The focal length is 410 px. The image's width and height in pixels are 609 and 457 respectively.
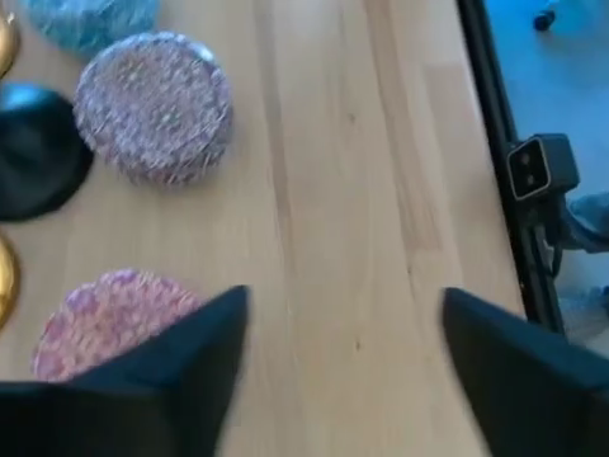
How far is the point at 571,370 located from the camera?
6.2 centimetres

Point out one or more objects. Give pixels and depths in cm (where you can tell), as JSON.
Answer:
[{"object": "pink round", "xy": [104, 323]}, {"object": "mauve round", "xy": [154, 108], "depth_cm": 16.8}]

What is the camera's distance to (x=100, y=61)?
0.171m

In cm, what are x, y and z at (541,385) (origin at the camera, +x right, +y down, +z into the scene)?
(3.9, 2.6, 6.7)

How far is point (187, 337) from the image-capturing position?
0.242ft

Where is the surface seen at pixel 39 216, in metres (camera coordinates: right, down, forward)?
(-0.123, -0.006, 0.190)

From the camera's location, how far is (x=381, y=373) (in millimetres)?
323

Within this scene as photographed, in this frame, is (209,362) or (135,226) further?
(135,226)

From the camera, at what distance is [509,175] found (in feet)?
1.209

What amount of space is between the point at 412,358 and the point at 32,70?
316mm

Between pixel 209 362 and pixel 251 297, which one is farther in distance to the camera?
pixel 251 297

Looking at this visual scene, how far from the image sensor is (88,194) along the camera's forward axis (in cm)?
19.5

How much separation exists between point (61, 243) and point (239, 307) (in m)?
0.137

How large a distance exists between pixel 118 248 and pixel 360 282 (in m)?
0.205

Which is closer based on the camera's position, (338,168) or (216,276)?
(216,276)

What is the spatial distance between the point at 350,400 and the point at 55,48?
299 mm

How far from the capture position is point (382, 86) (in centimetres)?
39.4

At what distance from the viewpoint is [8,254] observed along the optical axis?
7.15 inches
